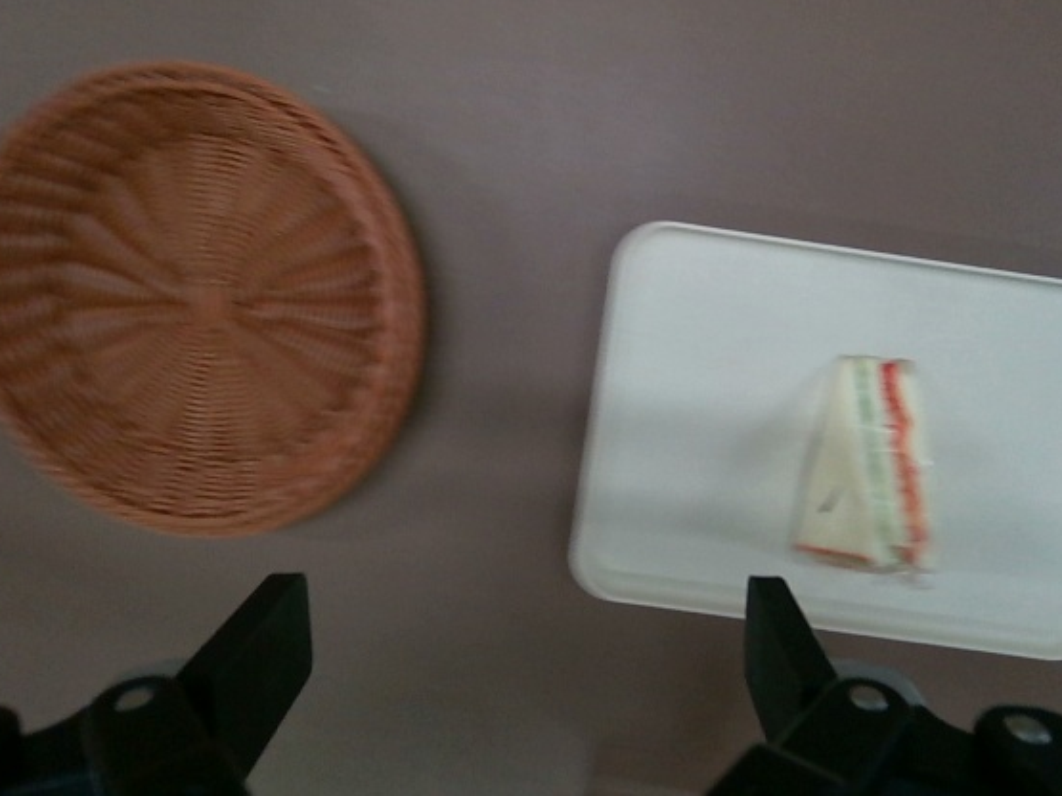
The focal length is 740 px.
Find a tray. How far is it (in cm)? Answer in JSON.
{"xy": [1043, 358], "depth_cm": 50.0}
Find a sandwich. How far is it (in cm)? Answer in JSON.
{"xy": [873, 488], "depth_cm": 44.4}
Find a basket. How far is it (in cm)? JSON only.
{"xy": [182, 291], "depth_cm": 49.5}
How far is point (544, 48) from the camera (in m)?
0.481
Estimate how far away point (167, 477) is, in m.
0.496
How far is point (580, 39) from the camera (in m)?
0.480
